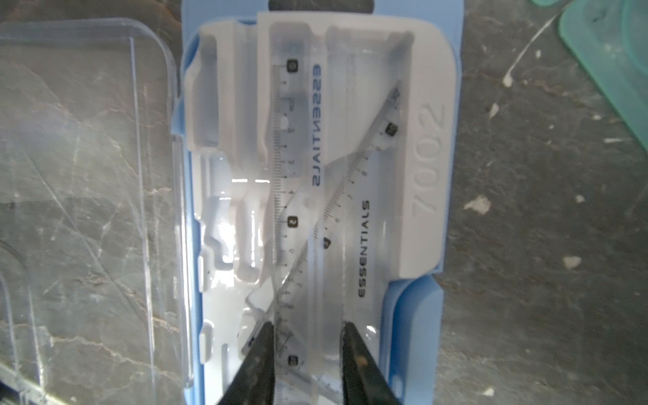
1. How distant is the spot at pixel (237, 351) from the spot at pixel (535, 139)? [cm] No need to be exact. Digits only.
15
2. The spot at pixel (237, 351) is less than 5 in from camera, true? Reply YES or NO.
YES
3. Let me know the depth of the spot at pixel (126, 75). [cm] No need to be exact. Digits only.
10
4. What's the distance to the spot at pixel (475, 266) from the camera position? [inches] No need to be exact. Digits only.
4
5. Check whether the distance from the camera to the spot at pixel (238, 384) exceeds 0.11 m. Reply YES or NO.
NO
